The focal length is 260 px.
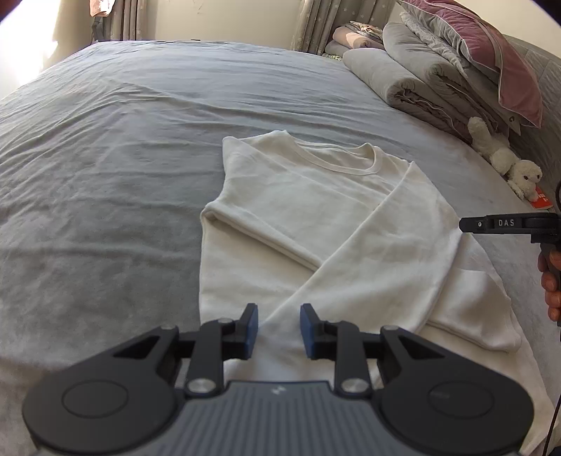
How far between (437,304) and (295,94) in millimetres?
526

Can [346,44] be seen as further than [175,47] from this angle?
Yes

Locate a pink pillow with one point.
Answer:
[491, 52]

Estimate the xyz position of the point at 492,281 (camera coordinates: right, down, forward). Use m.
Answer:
(0.243, 0.039, 0.223)

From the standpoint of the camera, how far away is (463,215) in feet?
1.137

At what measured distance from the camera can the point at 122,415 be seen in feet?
0.147

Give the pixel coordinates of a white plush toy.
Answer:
(505,158)

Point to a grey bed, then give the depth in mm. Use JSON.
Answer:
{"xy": [105, 158], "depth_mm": 259}

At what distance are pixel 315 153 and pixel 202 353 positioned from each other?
0.303 metres

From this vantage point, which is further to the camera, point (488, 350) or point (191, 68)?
point (191, 68)

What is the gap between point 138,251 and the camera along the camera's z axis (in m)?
0.189

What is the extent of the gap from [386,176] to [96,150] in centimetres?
40.4

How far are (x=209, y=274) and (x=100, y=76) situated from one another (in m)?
0.757

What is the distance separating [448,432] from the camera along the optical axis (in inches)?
1.52

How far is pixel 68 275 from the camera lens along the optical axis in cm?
15.6

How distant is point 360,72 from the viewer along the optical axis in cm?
83.0

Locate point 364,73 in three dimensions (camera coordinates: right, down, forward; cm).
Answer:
(32.4, -65.9, 79.9)

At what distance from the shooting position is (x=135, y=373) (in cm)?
6.0

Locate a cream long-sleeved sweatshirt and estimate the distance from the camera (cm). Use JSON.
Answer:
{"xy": [315, 224], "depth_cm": 23.7}

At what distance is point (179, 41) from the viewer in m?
0.947

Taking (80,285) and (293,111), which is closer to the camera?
(80,285)
